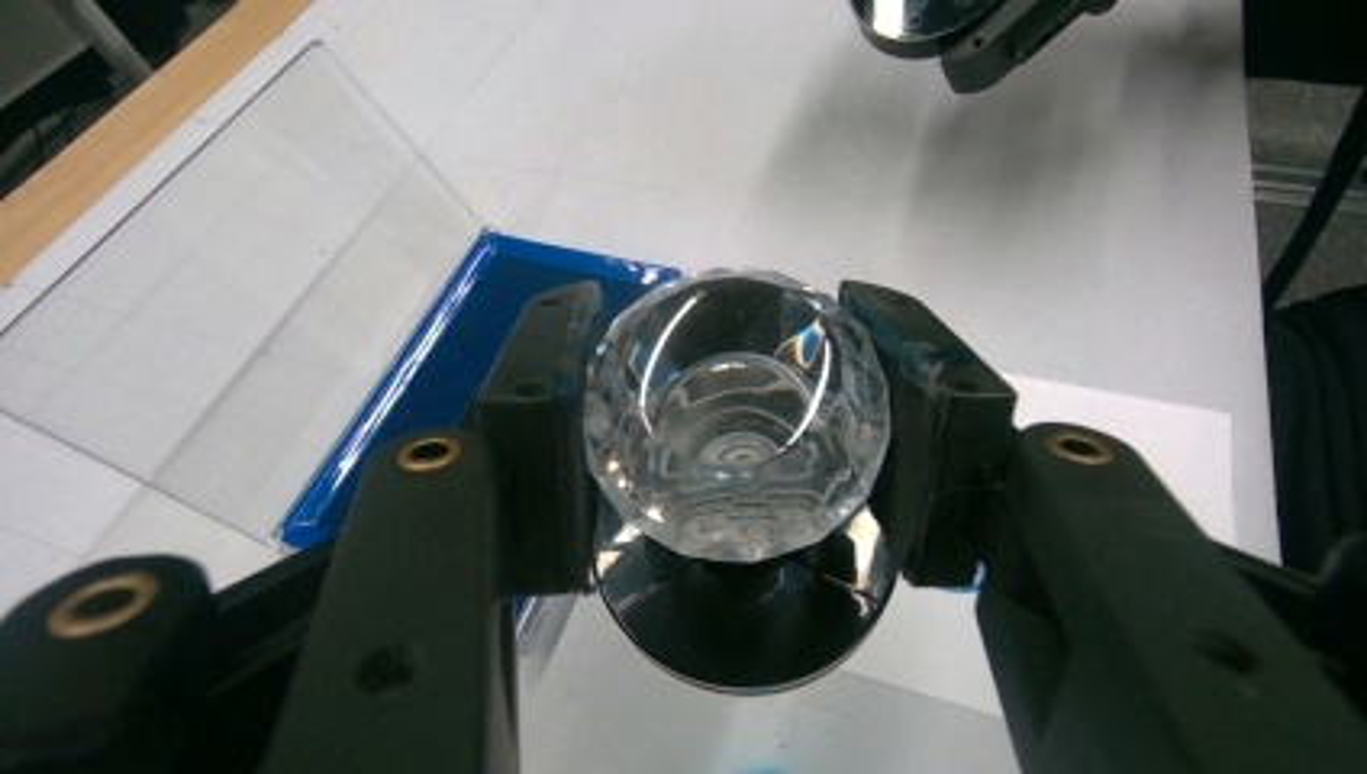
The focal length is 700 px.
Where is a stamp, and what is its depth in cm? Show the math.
Position in the image: (736, 424)
Edge pixels: (734, 271), (743, 691)
Span in pixels = sqrt((743 - 734)^2 + (691 - 271)^2) = 420 px
True span: about 6.1 cm
Distance = focal length * true span / span in pixels = 700 * 6.1 / 420 = 10.2 cm
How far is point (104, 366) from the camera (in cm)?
17.9
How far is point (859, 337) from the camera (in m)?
0.101
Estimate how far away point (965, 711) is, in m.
0.176
